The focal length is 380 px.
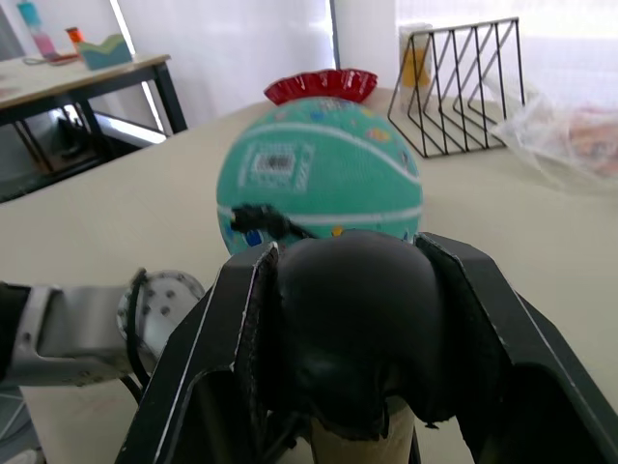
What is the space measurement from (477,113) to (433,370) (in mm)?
692

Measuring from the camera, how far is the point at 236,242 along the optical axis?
280mm

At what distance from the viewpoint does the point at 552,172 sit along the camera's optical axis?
0.456 m

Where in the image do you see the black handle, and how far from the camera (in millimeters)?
(353, 290), 65 millimeters

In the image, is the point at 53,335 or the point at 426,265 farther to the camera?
the point at 53,335

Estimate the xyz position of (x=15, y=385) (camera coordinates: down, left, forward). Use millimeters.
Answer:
(92, 177, 225)

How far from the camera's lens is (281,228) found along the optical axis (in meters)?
0.234

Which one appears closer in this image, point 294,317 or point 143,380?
point 294,317

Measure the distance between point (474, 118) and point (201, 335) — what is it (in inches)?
27.06

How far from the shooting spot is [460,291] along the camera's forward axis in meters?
0.067

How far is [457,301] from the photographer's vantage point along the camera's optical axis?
0.068 metres

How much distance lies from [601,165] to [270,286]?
1.717 feet

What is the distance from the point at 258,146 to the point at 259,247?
203 mm

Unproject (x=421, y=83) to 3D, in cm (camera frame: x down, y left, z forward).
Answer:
(-27.2, -20.5, 68.9)

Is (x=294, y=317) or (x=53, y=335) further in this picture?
(x=53, y=335)

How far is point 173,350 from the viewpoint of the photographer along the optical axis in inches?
2.38

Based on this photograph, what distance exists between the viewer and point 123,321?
236mm

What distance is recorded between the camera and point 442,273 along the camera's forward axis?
73 mm
